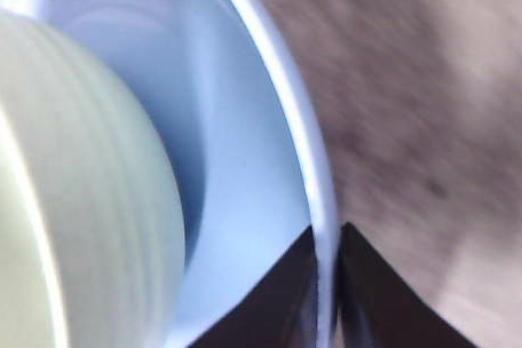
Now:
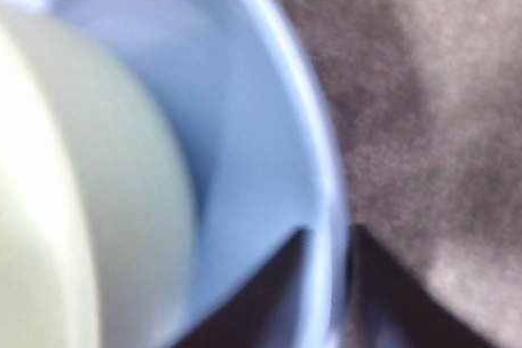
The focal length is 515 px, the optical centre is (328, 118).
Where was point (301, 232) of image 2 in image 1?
on the gripper
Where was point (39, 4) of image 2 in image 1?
out of view
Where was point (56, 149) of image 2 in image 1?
out of view
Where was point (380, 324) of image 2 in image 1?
on the gripper
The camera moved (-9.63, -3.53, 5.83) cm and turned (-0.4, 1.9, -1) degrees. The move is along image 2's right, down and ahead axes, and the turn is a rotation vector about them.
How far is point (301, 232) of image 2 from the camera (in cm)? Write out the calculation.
In image 1: it moves with the camera, so can't triangulate
Depth by eye ≈ 11.5 cm
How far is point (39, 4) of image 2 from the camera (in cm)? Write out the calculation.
In image 1: out of view, so can't triangulate
Depth by eye ≈ 17.9 cm
